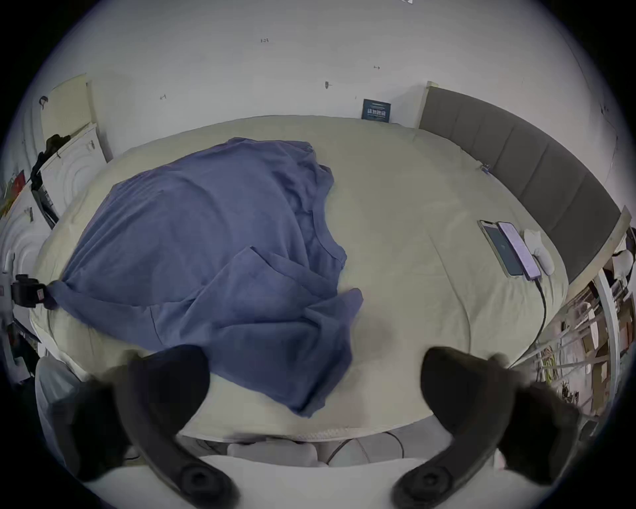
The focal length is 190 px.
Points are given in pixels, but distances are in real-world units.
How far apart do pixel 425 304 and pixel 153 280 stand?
36.4 centimetres

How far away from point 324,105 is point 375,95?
319 mm

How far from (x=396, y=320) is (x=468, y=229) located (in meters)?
0.312

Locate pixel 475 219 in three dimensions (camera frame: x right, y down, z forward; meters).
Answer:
(0.405, -0.092, 0.367)

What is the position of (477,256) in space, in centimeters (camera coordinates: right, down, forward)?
(32.0, 0.4, 28.9)

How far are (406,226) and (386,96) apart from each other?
1.060 metres

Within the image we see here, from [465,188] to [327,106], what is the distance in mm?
867

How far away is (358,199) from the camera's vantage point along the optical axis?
0.352 metres

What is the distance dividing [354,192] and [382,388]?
341 millimetres

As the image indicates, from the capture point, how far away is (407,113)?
0.889 m

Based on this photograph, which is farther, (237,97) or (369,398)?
(237,97)

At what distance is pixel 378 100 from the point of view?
844 mm

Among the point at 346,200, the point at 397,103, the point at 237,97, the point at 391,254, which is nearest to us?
the point at 391,254

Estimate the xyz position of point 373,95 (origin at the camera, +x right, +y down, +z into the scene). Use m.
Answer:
(0.324, -0.938, 0.818)

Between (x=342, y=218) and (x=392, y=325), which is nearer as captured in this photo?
(x=392, y=325)

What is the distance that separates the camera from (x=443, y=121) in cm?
65.4

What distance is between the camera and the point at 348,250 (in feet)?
0.885

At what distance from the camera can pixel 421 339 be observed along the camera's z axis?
0.632 ft

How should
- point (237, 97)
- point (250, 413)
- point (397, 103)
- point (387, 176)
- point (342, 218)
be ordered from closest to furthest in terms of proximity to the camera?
point (250, 413) < point (342, 218) < point (387, 176) < point (237, 97) < point (397, 103)

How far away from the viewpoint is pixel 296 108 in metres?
0.857

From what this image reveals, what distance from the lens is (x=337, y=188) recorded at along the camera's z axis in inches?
14.67

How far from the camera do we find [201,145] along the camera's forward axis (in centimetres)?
56.7

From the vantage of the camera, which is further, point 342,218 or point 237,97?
point 237,97
